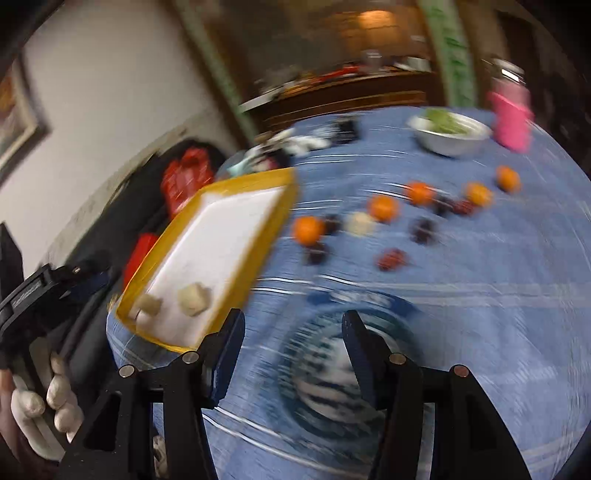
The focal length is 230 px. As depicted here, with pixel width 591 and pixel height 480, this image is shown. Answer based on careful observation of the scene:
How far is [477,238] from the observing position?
187mm

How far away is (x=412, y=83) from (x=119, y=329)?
4.623 feet

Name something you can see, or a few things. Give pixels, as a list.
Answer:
- pink bottle (512,115)

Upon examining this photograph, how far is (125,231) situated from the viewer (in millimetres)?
944

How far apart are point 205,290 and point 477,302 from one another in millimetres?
313

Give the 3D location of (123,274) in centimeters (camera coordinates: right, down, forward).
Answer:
(-84.5, 9.9, 90.5)

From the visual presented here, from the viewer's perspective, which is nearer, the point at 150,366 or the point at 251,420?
the point at 251,420

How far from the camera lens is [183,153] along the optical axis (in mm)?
1229

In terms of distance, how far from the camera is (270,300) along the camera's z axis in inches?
9.49

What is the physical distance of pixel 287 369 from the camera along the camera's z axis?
0.573ft

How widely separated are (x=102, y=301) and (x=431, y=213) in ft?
4.20

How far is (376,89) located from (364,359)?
1263 millimetres

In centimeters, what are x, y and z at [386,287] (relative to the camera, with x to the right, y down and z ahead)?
(8.8, 3.0, 19.9)

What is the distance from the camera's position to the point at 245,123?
1536 millimetres

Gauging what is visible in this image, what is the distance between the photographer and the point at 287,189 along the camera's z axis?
32.8 cm

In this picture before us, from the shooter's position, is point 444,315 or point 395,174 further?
point 395,174

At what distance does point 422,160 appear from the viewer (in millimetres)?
317

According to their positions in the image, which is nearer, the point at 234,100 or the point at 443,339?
the point at 443,339
